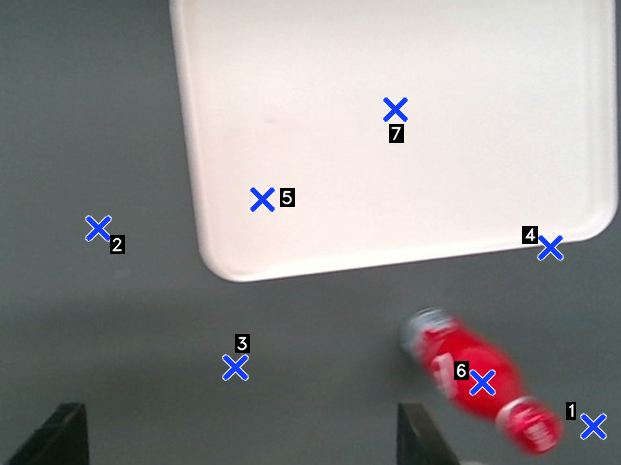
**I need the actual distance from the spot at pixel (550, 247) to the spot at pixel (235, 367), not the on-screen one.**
315 millimeters

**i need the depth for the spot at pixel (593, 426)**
544 millimeters

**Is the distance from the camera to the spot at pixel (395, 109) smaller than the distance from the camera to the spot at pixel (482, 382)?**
Nope

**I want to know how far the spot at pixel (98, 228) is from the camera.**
440 millimeters

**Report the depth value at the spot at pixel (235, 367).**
476 millimeters

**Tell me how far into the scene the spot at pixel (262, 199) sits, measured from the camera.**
461 millimeters

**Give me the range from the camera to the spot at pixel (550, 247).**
510 millimeters

